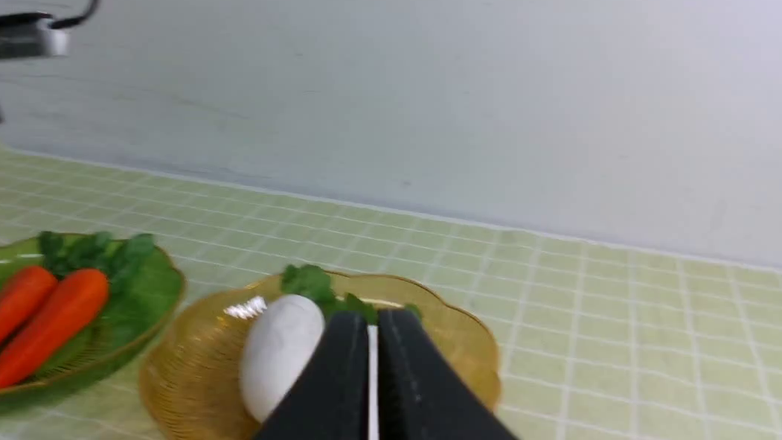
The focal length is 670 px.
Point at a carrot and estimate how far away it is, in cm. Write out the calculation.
Location: (75, 302)
Edges: (30, 320), (60, 346)
Size in pixels = √((60 − 30)² + (346 − 320)²) = 40 px
Real size ≈ 3.2 cm
Depth = focal length × real size ÷ size in pixels = 670 × 3.2 ÷ 40 = 53.6 cm
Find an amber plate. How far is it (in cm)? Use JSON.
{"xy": [191, 364], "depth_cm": 50.2}
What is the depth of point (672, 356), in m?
0.556
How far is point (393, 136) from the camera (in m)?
0.813
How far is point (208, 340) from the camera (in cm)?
52.6
